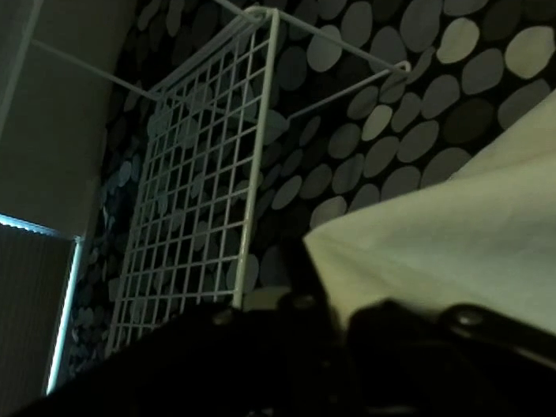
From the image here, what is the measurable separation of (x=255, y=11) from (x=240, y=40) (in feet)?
0.153

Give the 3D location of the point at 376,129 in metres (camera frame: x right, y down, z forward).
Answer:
(0.097, -0.080, 0.606)

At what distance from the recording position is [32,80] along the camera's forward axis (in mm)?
1340

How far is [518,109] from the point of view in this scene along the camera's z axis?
485 millimetres

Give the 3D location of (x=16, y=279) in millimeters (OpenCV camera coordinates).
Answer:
(-574, 157, 1207)

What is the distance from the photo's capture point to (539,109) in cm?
41.9

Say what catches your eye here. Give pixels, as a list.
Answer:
- pillow case (539,242)

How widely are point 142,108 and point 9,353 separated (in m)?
0.593

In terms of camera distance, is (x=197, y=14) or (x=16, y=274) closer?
(x=197, y=14)

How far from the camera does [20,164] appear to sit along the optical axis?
1275mm

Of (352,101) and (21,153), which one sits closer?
(352,101)

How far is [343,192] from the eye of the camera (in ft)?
1.957

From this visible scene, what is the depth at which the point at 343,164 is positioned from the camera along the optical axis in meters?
0.619

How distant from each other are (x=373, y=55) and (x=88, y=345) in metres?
0.756

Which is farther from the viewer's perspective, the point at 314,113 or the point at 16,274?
the point at 16,274

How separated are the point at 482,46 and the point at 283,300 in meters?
0.471

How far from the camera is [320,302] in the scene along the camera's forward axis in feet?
0.428

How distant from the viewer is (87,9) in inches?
55.45
